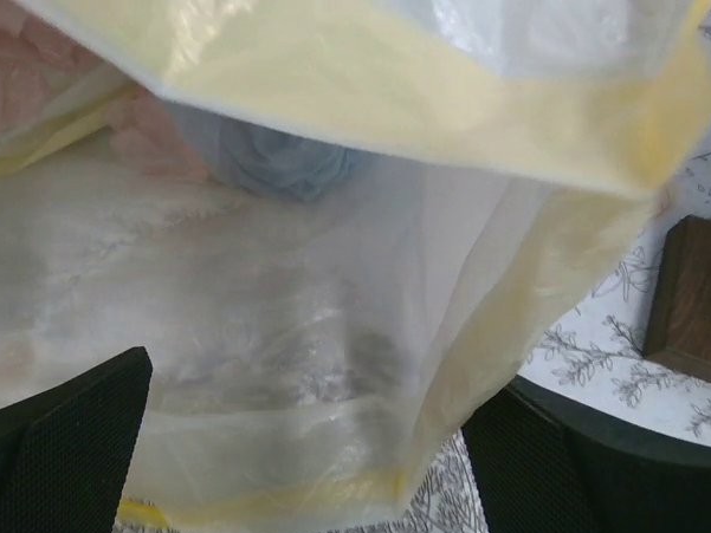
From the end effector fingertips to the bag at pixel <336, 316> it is two inches.
